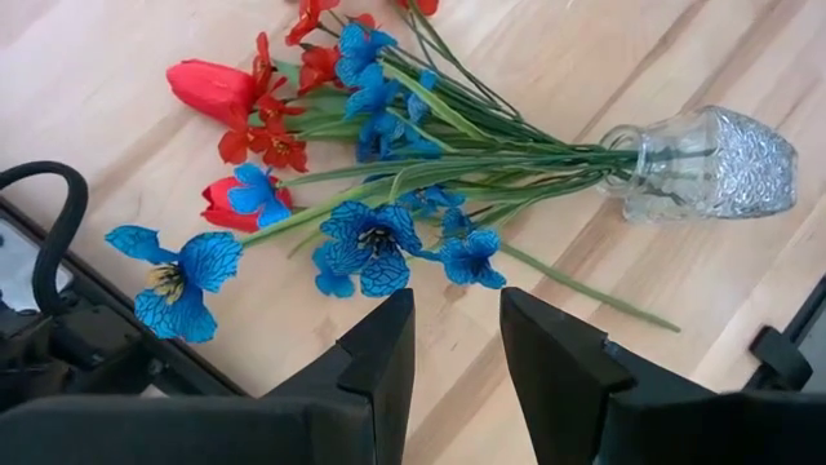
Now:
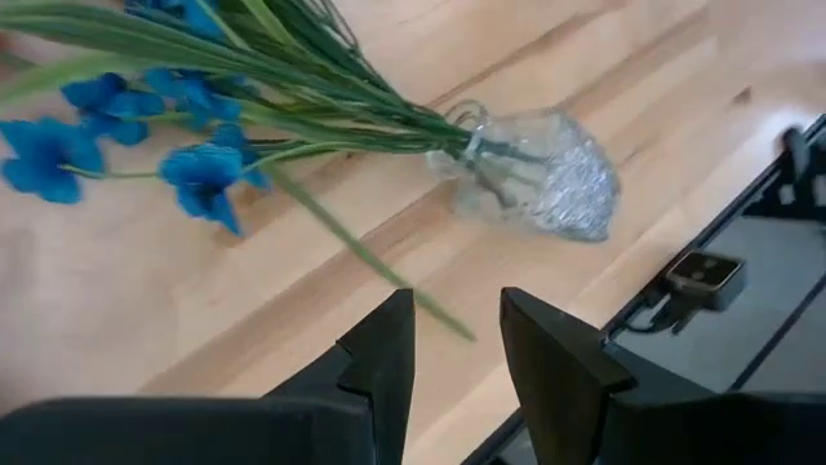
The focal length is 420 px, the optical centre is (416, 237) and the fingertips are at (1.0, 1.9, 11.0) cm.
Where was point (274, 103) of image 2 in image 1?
[474, 182]
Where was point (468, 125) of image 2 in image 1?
[625, 146]
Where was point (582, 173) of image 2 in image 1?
[752, 153]
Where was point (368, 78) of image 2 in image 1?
[532, 136]
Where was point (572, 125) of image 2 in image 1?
[727, 115]
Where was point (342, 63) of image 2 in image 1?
[512, 133]
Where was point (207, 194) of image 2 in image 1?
[475, 265]
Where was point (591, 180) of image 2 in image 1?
[763, 155]
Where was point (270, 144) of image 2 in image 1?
[482, 213]
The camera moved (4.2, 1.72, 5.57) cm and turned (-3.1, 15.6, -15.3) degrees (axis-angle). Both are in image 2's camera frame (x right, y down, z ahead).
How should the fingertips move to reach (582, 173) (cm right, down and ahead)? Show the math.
Match in image 1: (752, 153)
Lens distortion: small
With the camera's turn undone = (752, 153) rotated by (3.1, -15.6, 15.3) degrees = (608, 209)
Shift in y = 209 - 173 = 36 px
Pixels from centre = 209 - 237 = -28 px
Depth = (focal length * move down - pixels from centre * move ahead) / shift = (420 * 1.72 - (-28) * 5.57) / 36 = (722.4 - (-155.96)) / 36 = 878.36 / 36 = 24.4 cm
Right of the camera = (x - centre x) * depth / focal length = (582 - 416) * 24.4 / 420 = 9.6 cm
Down from the camera = (y - centre y) * depth / focal length = (173 - 237) * 24.4 / 420 = -3.7 cm
From the fingertips = (right, down, depth) - fingertips = (9.6, -3.7, 24.4) - (1.0, 1.9, 11.0) = (8.6, -5.6, 13.4) cm
Would the fingertips close on that exact spot? no
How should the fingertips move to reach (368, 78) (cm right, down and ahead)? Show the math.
Match in image 1: (532, 136)
Lens distortion: small
With the camera's turn undone = (532, 136) rotated by (3.1, -15.6, 15.3) degrees = (441, 135)
Shift in x = 441 - 368 = 73 px
Pixels from centre = 441 - 416 = 25 px
Depth = (focal length * move right - pixels from centre * move ahead) / shift = (420 * 4.2 - 25 * 5.57) / 73 = (1764 - 139.25) / 73 = 1624.75 / 73 = 22.3 cm
Right of the camera = (x - centre x) * depth / focal length = (368 - 416) * 22.3 / 420 = -2.5 cm
Down from the camera = (y - centre y) * depth / focal length = (78 - 237) * 22.3 / 420 = -8.4 cm
From the fingertips = (right, down, depth) - fingertips = (-2.5, -8.4, 22.3) - (1.0, 1.9, 11.0) = (-3.5, -10.3, 11.3) cm
Would the fingertips close on that exact spot? no
